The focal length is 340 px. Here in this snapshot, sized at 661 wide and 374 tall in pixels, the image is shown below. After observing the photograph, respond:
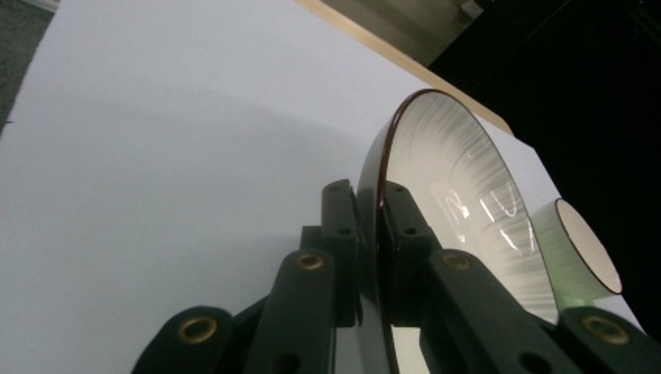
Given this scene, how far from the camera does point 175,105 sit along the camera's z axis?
0.205m

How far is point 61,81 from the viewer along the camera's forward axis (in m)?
0.172

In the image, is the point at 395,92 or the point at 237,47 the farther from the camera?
the point at 395,92

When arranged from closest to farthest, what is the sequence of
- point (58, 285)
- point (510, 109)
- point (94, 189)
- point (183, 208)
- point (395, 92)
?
point (58, 285) → point (94, 189) → point (183, 208) → point (395, 92) → point (510, 109)

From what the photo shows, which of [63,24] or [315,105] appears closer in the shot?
[63,24]

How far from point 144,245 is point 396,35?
172.9cm

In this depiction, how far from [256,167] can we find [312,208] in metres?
0.047

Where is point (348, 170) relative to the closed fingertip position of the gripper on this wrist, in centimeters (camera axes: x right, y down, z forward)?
(0.5, -2.1, 16.9)

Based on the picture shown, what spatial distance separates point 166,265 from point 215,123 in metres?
0.098

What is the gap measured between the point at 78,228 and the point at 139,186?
0.032 m

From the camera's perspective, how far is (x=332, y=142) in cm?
28.9

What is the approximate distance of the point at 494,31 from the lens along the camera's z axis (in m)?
1.365

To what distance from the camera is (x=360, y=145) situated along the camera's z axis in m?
0.315

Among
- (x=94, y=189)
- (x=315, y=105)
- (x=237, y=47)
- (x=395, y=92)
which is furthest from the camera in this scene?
(x=395, y=92)

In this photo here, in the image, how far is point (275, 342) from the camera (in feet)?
0.163

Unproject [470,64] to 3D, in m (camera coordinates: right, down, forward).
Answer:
(0.598, -0.527, 1.447)

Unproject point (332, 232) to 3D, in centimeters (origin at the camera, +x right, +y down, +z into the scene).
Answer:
(0.0, 1.1, 7.9)

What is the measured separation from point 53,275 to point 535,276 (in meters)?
0.242

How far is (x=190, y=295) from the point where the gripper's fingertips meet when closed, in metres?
0.096

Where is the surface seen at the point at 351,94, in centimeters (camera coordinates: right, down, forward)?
(2.1, -9.7, 35.2)

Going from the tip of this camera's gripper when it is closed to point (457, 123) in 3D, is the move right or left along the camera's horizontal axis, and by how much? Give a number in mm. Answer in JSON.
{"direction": "right", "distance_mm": 61}

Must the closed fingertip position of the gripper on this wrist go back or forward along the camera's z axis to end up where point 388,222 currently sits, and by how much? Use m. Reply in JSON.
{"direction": "back", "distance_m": 0.030}

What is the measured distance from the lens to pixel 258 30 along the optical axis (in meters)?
0.300

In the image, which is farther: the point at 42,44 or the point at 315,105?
the point at 315,105

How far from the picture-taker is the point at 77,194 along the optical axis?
0.146 metres

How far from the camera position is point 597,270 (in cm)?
35.9

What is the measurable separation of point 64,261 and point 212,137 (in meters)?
0.103
